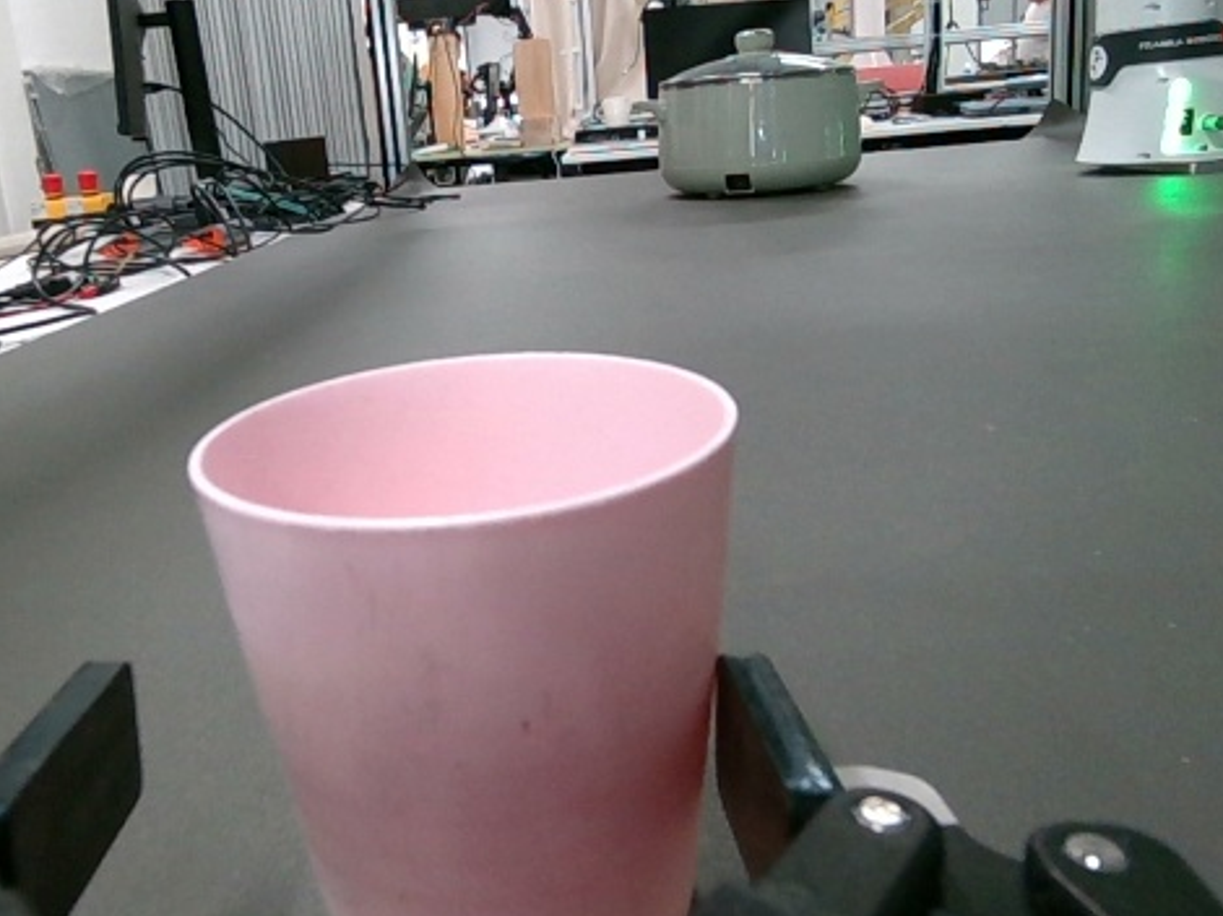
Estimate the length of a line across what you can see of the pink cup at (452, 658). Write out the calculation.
Real size ≈ 6.1 cm
Edge pixels: (245, 658), (714, 658)
Size in pixels = 714 − 245 = 469 px
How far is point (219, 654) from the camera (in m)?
0.249
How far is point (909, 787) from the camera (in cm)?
17.2
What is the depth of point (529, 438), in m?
0.167
